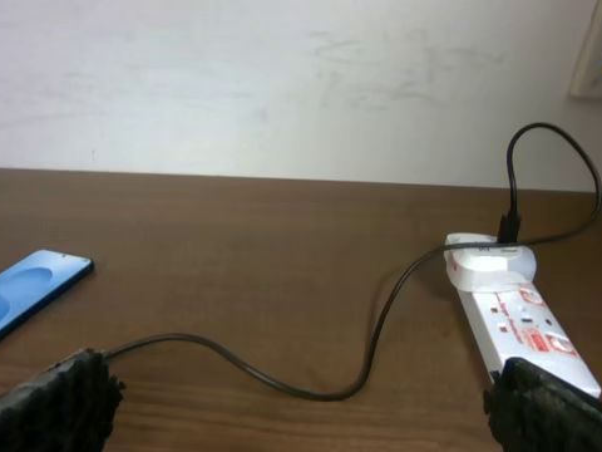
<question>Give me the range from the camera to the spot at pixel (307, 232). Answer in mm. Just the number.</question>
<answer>493</answer>
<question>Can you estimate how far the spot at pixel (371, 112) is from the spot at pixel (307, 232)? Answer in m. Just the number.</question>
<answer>0.211</answer>
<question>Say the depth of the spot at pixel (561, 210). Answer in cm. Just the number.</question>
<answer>55.8</answer>
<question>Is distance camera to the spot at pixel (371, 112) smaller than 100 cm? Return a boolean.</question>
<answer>true</answer>
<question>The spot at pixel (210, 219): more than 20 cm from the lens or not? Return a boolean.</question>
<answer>true</answer>
